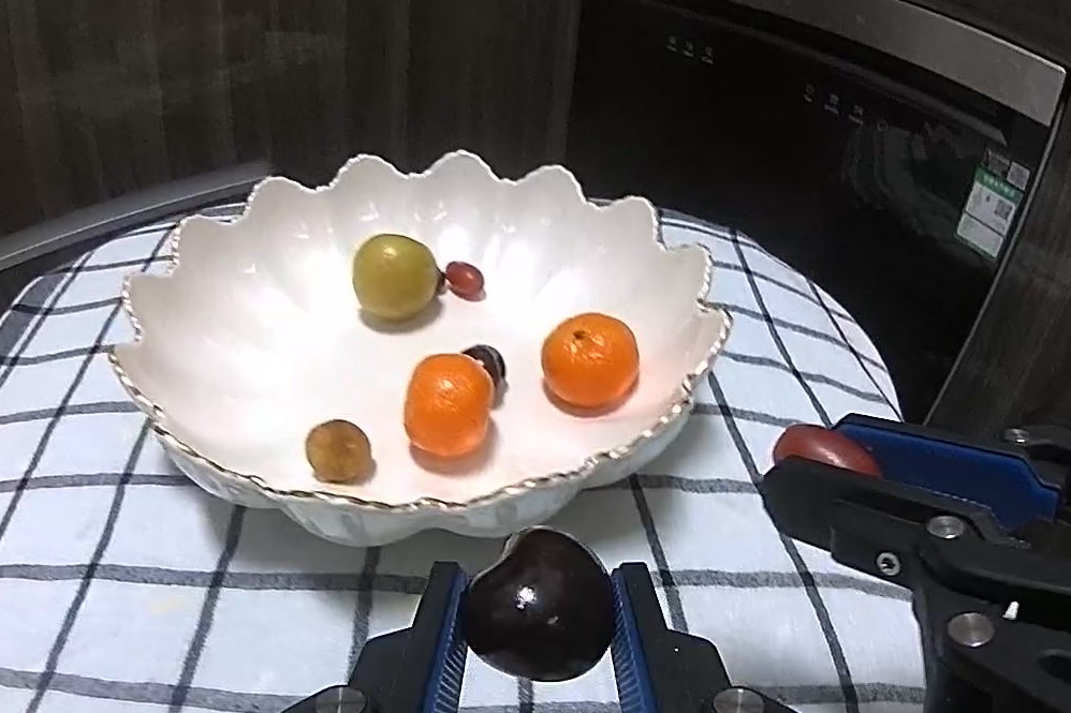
Query: If a grasp were aimed at the exact centre of this view, on which side of the gripper would the white scalloped bowl at pixel (255, 345) be, left or right?
Result: Left
Query: Which way, left or right, is the correct direction to pan the camera to centre the white scalloped bowl at pixel (255, 345)?
Result: Left
